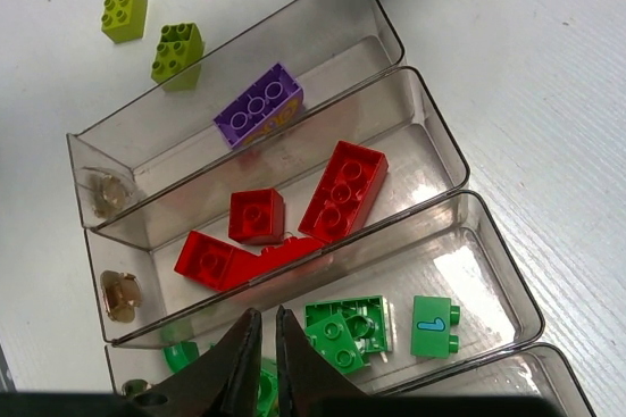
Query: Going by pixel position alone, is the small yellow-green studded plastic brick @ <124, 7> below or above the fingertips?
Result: above
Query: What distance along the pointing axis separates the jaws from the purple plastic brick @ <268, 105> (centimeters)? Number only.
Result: 20.9
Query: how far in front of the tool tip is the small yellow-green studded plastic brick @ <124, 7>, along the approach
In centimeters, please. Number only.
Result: 34.6
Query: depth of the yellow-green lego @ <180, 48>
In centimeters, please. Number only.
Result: 35.3
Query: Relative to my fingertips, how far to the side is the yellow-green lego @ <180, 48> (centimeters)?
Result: 8.2 left
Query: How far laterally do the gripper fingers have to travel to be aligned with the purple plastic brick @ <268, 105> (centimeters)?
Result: 0.9 left
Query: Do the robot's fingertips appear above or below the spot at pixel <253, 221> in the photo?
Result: below
